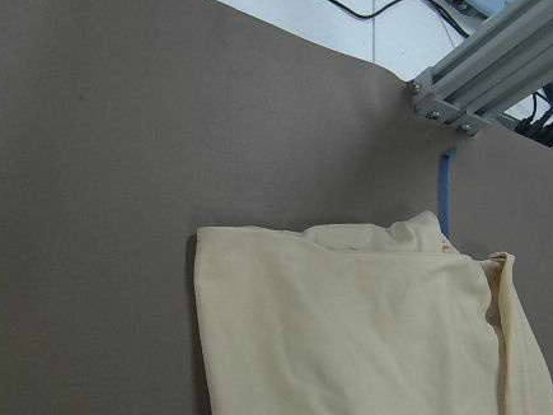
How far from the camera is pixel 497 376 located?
1.410 feet

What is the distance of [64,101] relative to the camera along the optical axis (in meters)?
0.35

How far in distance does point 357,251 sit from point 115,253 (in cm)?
16.5

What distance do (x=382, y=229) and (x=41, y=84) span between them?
0.24 meters

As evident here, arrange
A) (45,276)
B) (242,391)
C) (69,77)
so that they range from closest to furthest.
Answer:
(45,276) → (242,391) → (69,77)

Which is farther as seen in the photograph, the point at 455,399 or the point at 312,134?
the point at 312,134

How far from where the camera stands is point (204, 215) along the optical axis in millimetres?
364

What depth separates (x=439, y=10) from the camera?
0.76 meters

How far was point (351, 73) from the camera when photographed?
47.3 cm

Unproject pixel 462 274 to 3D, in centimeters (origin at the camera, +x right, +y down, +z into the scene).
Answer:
(13.6, 4.9, 43.2)

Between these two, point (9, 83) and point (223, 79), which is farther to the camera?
point (223, 79)

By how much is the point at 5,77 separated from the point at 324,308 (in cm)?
23.4

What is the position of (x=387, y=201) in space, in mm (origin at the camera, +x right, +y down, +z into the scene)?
(83, -4, 443)

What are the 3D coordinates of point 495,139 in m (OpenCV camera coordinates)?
(0.195, -0.060, 0.531)

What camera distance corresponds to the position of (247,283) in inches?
14.14

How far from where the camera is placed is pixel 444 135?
1.635ft

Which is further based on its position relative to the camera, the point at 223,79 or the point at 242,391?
the point at 223,79

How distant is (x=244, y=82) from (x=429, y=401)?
0.828ft

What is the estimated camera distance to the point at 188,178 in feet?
1.21

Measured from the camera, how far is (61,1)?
1.223ft

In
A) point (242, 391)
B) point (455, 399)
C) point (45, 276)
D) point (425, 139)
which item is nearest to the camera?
point (45, 276)

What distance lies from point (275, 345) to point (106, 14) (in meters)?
0.24

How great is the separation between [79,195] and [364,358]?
20.3 centimetres
